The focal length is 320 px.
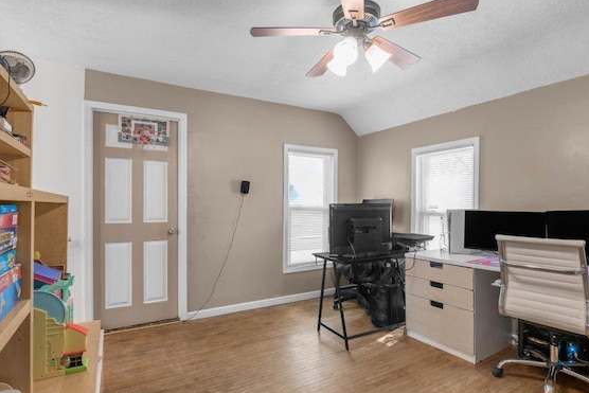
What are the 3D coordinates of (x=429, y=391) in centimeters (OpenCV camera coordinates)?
(92, 133, 217)

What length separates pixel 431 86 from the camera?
343 cm

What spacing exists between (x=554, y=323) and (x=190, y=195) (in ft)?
10.7

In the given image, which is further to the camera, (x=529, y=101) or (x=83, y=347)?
(x=529, y=101)

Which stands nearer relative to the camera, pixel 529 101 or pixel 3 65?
pixel 3 65

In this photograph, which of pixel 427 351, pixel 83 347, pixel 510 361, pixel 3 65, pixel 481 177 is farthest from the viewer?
pixel 481 177

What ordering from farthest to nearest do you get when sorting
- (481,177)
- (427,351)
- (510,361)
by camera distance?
(481,177), (427,351), (510,361)

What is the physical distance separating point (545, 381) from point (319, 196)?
293 centimetres

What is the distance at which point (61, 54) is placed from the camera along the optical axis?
274cm

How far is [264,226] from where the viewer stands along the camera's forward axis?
3.94m

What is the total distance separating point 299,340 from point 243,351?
21.1 inches

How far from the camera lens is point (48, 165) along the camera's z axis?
283 cm

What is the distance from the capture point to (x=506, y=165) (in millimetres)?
3123

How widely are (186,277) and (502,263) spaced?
114 inches

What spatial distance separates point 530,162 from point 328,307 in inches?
101

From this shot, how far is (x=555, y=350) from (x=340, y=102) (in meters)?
3.18

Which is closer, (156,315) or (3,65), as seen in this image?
(3,65)

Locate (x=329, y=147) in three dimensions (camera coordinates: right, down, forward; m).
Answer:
(0.49, -0.67, 4.49)

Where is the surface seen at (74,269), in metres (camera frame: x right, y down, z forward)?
(-2.02, 0.67, 2.88)

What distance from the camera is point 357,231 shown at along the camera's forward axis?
295cm

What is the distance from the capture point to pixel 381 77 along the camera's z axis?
11.0 feet

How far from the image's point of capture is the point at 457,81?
323cm

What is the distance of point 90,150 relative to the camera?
300 cm
